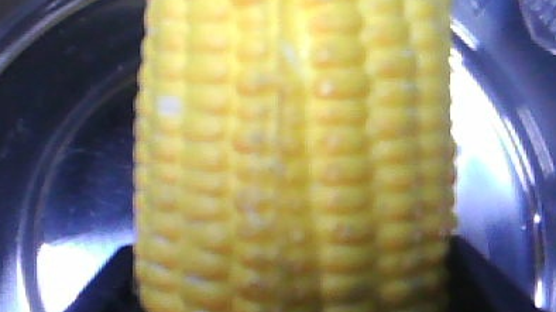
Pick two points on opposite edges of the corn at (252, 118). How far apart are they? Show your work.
True size ≈ 4.0 cm
Opposite edges: (136, 118), (448, 118)
Size in pixels = 448 − 136 = 312 px
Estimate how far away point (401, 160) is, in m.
0.083
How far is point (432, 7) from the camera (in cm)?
8.7
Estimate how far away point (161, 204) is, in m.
0.085
